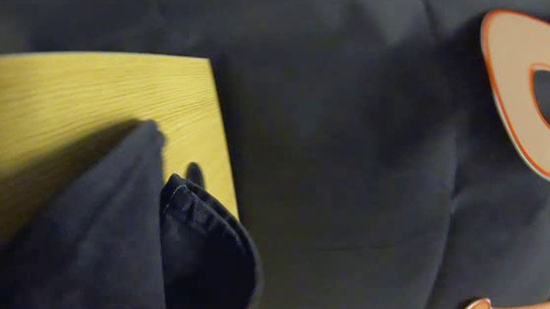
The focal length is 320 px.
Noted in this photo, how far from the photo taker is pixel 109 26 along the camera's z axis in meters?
0.395

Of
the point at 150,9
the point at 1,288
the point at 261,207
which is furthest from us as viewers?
the point at 261,207

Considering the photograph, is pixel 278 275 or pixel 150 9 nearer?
pixel 150 9

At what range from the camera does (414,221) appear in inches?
17.20

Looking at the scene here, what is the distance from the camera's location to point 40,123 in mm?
125

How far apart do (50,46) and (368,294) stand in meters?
0.693

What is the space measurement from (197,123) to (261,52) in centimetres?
16.7

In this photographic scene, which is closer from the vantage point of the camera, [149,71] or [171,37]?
[149,71]

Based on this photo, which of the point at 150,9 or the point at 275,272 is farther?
the point at 275,272

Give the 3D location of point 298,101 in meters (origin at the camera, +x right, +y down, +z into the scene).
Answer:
(0.037, -0.087, 0.454)

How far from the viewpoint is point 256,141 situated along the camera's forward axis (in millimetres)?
479

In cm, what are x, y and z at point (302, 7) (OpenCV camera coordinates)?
(5.6, -23.9, 41.6)

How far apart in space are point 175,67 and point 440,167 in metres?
0.377

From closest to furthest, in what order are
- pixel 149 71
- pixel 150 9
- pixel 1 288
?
pixel 1 288 < pixel 149 71 < pixel 150 9

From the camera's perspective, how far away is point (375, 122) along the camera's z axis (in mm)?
434

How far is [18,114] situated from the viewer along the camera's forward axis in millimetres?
111

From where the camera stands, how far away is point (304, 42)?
433 millimetres

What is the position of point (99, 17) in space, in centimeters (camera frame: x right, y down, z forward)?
(-23.7, -24.6, 38.0)

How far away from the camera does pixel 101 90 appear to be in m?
0.183

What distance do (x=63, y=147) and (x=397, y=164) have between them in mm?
411

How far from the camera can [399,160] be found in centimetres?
43.2

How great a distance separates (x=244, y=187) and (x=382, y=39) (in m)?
0.332

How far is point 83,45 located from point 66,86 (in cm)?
33.7
